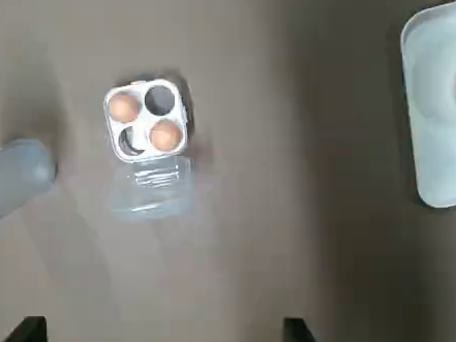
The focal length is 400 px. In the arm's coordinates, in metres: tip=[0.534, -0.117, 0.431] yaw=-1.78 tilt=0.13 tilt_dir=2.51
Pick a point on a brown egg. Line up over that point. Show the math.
Brown egg: at (164, 133)
Going straight down, the gripper lands at: (204, 154)
Error right in the picture ~ -0.051 m
Error up in the picture ~ 0.034 m
Picture right, in the arm's axes = (cos(yaw), sin(yaw)) = (cos(-1.78), sin(-1.78)) = (-0.208, -0.978)
Picture up, in the arm's axes = (-sin(yaw), cos(yaw)) = (0.978, -0.208)
Move = error right * picture right + error up * picture up = -0.051 * (-0.208, -0.978) + 0.034 * (0.978, -0.208) = (0.044, 0.043) m
Target = tip + move = (0.534, -0.117) + (0.044, 0.043) = (0.578, -0.074) m
Distance to move = sqrt(0.044**2 + 0.043**2) = 0.062 m
Lined up before moving (within 0.02 m)? 0.062 >= 0.02, so no
